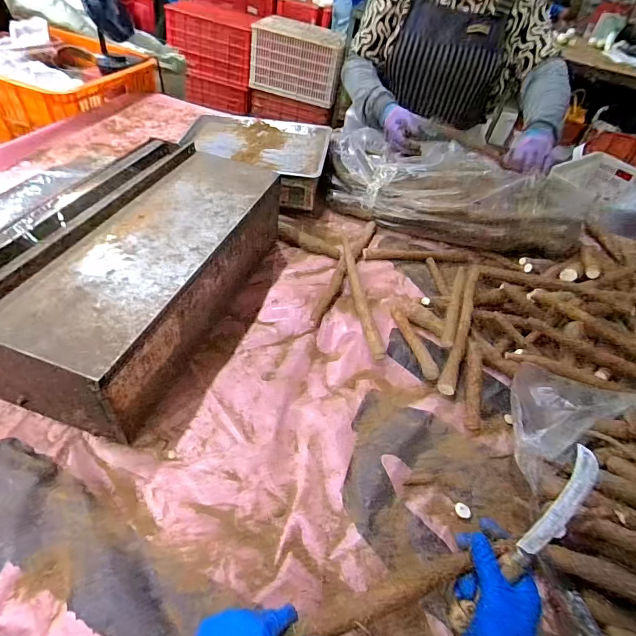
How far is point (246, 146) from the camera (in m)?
0.903
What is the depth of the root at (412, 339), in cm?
69.4
